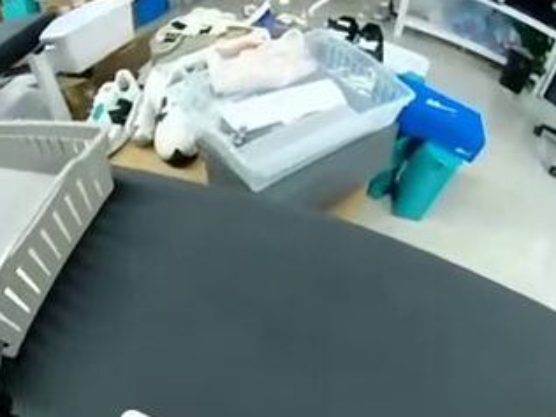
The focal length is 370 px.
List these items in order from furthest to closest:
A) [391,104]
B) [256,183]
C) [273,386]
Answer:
[391,104], [256,183], [273,386]

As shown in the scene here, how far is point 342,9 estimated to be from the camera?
291.1 cm

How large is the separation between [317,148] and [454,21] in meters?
2.693

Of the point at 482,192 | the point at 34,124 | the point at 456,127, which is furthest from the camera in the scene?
the point at 482,192

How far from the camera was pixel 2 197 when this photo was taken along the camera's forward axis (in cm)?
39.1

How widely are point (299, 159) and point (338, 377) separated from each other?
1.198 feet

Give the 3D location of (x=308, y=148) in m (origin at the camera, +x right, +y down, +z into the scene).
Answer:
(0.045, -0.090, 0.547)

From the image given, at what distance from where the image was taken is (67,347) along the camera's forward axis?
0.268 meters

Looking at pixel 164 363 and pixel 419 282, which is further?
pixel 419 282

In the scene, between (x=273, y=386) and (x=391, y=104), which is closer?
(x=273, y=386)

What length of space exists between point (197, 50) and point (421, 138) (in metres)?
0.731

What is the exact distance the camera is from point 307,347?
0.277m

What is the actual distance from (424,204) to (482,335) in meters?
1.076

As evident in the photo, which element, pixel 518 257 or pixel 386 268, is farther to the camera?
pixel 518 257

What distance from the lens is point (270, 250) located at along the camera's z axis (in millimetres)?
337

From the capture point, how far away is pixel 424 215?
1403 millimetres

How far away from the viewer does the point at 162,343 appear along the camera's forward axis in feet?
0.901

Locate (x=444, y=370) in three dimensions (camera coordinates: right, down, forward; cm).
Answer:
(14.2, 12.6, 26.6)

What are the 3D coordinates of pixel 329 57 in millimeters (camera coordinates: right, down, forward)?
(107, -323, 732)

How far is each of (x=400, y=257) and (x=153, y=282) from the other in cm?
22.8

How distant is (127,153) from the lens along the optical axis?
79.1 centimetres

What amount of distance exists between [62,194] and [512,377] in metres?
0.439

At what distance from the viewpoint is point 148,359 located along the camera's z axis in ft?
0.869
